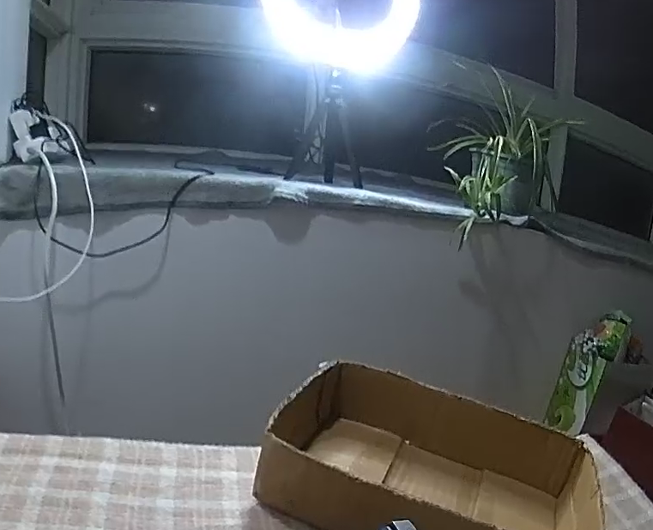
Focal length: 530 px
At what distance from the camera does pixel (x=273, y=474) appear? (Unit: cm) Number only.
34.7
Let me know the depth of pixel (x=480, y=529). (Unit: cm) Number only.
29.1
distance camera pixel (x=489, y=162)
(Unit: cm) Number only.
82.5
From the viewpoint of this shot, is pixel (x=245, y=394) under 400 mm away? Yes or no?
no
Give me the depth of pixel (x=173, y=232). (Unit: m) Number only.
0.756
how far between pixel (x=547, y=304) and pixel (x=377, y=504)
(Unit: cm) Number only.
76.7
